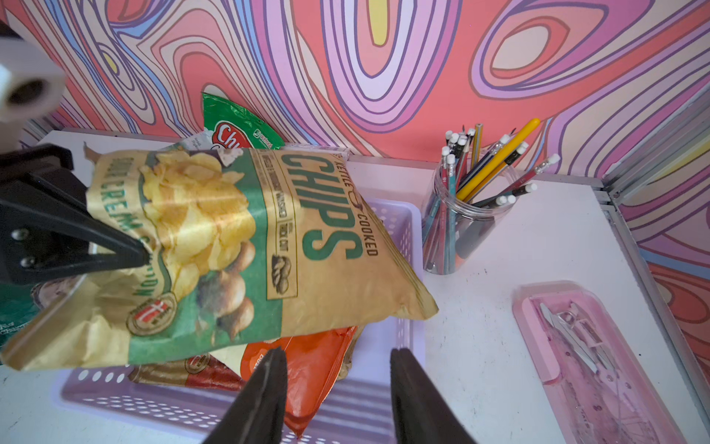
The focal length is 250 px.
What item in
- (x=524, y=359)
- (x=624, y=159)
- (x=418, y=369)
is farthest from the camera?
(x=624, y=159)

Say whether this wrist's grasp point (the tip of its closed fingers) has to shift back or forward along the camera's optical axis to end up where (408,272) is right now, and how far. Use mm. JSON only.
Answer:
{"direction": "forward", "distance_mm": 109}

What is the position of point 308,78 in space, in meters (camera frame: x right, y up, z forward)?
(-0.060, 0.227, 0.425)

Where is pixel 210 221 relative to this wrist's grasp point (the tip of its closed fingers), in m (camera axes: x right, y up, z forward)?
(-0.094, 0.051, 0.080)

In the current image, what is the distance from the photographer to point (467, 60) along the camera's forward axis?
1.194ft

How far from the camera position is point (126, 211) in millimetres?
168

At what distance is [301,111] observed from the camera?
472mm

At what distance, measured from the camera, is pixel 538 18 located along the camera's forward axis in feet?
1.028

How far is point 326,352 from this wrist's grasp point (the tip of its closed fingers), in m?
0.173

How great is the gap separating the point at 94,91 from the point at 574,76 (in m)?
0.853

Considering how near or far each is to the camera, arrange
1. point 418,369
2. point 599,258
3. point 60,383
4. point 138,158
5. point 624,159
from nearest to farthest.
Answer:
1. point 418,369
2. point 138,158
3. point 60,383
4. point 599,258
5. point 624,159

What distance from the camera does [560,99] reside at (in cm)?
37.6

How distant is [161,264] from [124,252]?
0.077 feet

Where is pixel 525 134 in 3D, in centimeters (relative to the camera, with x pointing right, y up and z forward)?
(16.5, 7.4, 22.6)

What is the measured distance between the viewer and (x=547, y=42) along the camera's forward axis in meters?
0.330

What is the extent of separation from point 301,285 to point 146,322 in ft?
0.343

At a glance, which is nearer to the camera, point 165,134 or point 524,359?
point 524,359

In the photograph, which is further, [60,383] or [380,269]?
[60,383]

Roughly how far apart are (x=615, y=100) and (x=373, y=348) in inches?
18.88

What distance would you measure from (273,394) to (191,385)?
0.296m

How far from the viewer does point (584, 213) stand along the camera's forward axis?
42.1cm

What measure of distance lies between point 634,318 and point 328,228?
0.439 meters

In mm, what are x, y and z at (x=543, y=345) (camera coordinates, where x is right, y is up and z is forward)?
(241, -139, 298)

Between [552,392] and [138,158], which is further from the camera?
[552,392]

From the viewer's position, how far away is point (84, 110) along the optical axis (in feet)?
1.794

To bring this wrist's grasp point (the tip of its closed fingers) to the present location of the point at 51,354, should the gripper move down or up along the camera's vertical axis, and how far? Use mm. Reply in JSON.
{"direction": "down", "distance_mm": 23}

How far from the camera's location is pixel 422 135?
466 mm
